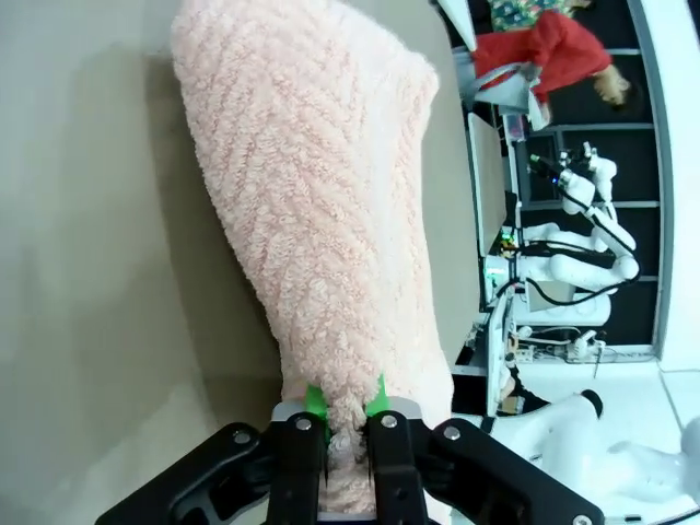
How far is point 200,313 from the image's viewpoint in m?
0.164

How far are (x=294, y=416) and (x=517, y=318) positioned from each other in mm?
2801

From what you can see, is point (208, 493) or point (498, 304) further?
point (498, 304)

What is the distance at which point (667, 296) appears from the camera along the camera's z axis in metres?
3.427

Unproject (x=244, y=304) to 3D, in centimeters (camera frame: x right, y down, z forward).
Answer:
(-5.1, 1.8, 19.0)

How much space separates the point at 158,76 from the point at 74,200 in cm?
6.5

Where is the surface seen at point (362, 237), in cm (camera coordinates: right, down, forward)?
(0.4, -1.0, 12.4)

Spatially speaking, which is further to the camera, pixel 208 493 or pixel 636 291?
pixel 636 291

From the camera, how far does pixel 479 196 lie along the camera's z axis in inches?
58.90

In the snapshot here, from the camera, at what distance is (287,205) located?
119mm

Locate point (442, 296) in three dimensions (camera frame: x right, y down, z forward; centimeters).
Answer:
(12.4, 3.8, 52.0)

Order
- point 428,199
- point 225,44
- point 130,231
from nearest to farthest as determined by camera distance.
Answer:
point 225,44 < point 130,231 < point 428,199

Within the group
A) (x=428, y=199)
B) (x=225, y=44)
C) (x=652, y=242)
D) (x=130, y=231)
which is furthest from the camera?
(x=652, y=242)

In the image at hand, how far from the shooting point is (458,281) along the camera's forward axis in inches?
24.17

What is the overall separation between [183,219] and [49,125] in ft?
0.229

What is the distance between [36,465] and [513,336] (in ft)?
8.678

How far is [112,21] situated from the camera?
4.48 inches

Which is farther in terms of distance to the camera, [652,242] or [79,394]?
[652,242]

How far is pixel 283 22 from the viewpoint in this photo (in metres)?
0.111

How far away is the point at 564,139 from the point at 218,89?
4488 millimetres

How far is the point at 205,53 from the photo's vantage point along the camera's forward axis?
0.354ft

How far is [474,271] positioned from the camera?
2.441ft

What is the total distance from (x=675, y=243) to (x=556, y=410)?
4008 mm
